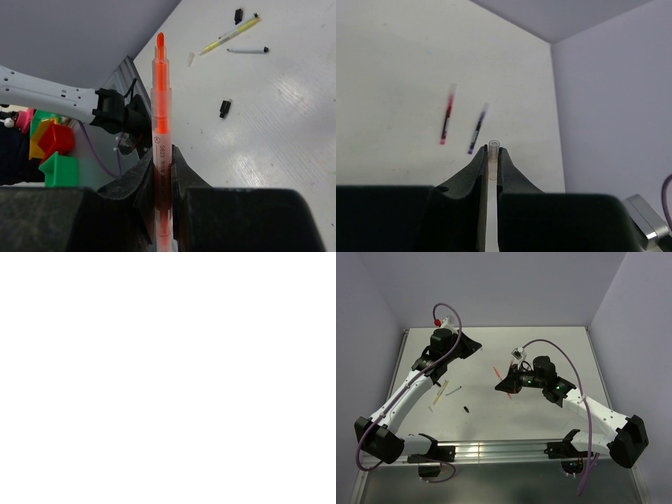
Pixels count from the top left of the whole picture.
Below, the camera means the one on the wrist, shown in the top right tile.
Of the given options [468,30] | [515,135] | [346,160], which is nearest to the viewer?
[346,160]

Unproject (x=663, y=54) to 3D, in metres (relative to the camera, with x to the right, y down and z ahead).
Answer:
(0.480, -0.218, 0.607)

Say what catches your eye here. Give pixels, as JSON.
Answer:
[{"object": "clear cap", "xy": [493, 143]}]

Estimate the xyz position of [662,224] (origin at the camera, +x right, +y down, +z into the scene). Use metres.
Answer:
(0.147, 0.090, 0.188)

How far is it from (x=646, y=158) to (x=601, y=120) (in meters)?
0.18

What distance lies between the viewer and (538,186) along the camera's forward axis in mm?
666

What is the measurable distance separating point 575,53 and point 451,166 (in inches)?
25.13

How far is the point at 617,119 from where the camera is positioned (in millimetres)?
694

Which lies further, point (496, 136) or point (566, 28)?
point (566, 28)

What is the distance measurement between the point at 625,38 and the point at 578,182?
21.07 inches

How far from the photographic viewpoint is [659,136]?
0.61 metres

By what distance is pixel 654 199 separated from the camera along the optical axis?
0.63 meters

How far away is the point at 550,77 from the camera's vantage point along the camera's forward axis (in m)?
0.80

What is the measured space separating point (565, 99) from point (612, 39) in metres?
0.26

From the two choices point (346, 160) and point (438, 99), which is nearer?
point (346, 160)

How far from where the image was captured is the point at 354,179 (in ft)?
1.06

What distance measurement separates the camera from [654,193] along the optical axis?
62.7cm

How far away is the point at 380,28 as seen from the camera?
0.37 meters
